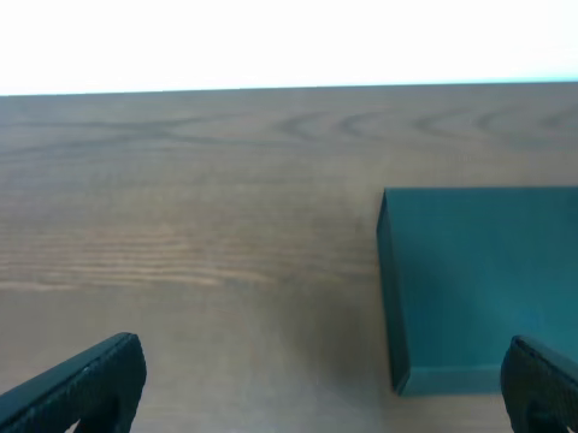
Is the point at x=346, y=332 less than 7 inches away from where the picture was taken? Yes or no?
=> no
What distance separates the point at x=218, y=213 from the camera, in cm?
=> 48.9 centimetres
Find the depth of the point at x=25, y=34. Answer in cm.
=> 61.3 centimetres
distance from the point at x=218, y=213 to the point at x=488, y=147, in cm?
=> 37.9 centimetres
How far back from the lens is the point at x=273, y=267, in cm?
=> 43.8 centimetres
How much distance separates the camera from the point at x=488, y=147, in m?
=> 0.528 metres
